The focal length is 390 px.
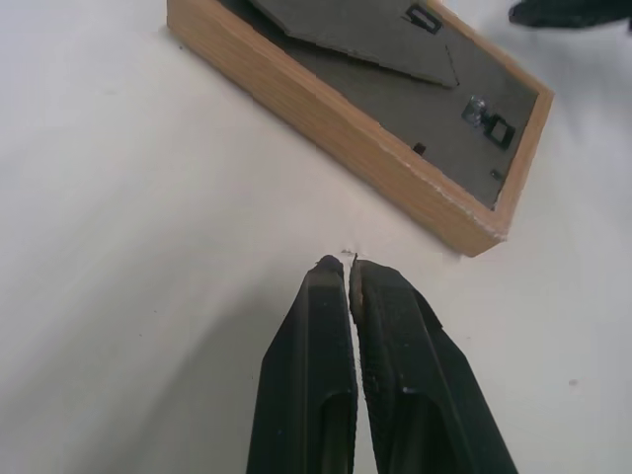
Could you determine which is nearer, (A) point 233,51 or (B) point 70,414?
(B) point 70,414

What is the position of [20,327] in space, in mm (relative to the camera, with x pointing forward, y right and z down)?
(104, -79, 24)

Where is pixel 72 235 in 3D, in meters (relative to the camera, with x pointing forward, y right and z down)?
(0.117, -0.073, -0.001)

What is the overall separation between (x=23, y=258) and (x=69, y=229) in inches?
0.56

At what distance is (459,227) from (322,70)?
0.275 feet

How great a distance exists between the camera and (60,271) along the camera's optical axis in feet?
0.368

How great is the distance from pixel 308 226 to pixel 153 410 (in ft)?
0.257

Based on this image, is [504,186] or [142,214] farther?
[504,186]

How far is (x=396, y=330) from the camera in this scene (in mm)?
67

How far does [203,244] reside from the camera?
5.12 inches

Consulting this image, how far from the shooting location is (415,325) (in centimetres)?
6.9

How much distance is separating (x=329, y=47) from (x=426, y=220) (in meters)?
0.081

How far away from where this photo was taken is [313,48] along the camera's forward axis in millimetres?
159

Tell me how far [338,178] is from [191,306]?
0.079 meters

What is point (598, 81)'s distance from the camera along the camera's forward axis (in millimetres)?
275

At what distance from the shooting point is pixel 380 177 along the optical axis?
0.523 feet

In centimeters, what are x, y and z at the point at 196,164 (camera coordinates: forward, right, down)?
(14.2, -4.3, -2.7)

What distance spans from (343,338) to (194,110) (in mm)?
121

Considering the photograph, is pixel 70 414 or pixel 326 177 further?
pixel 326 177

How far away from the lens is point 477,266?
0.558 ft

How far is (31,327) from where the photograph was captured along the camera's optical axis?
0.104m
